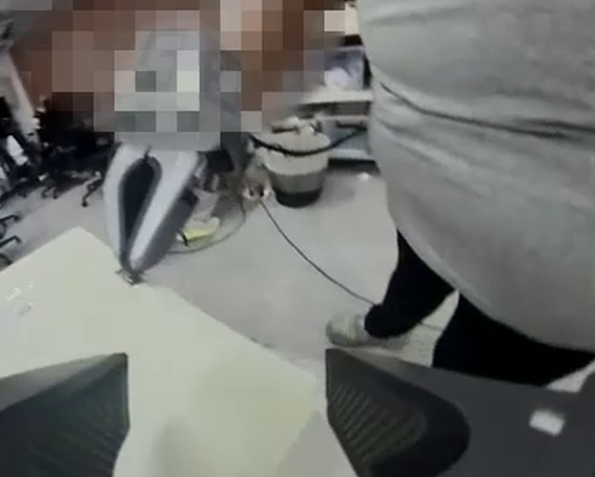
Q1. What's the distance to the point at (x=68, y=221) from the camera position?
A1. Roughly 1.95 m.

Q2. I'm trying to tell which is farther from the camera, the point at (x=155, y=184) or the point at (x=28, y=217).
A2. The point at (x=28, y=217), it's more distant.

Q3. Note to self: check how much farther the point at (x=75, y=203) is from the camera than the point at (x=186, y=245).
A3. That's about 0.73 m.

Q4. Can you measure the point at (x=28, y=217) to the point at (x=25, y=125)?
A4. Around 2.50 m.

